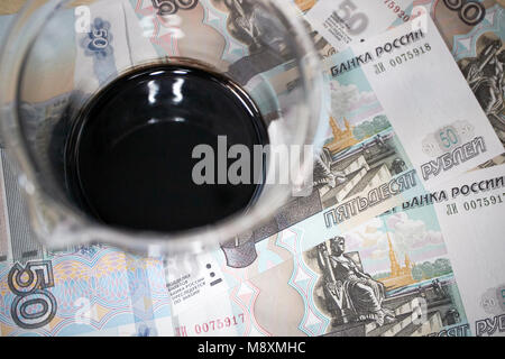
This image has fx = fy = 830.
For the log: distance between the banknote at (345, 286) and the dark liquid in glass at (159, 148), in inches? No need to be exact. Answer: approximately 4 inches
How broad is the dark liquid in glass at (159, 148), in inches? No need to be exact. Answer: approximately 3 inches
